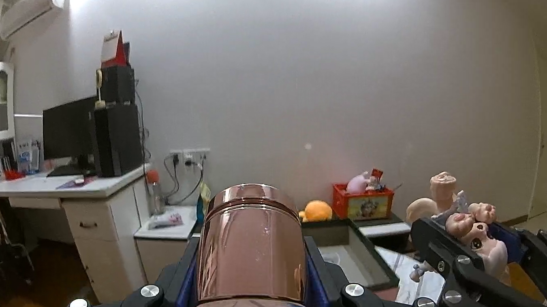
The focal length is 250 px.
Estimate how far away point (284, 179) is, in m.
1.460
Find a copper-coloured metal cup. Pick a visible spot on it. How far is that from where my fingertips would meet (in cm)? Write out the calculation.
Where the fingertips would meet: at (248, 243), depth ≈ 13.1 cm
Copper-coloured metal cup: at (251, 265), depth ≈ 7.9 cm
Ahead = object depth − fingertip depth = 7.9 − 13.1 = -5.2 cm
Right of the fingertips ≈ 0.1 cm
Down from the fingertips ≈ -0.6 cm
Distance = √(ahead² + right² + down²) = √((-5.2)² + 0.1² + (-0.6)²) = 5.2 cm
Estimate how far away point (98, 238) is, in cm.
100.1
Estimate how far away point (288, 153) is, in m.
1.422
